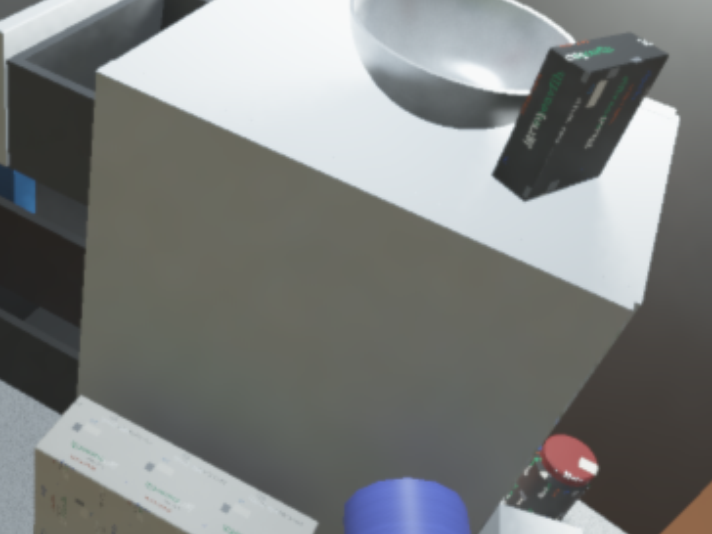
distance from camera to the jar near x=554, y=478 = 0.904 m
pixel x=311, y=356 depth from viewpoint = 0.524 m
foreground pick, pixel x=446, y=120 vs pixel x=18, y=186 = Pixel x=446, y=120
pixel x=558, y=329 z distance from camera = 0.444 m
farther object (pixel x=308, y=177 | pixel x=527, y=507) = Pixel x=527, y=507
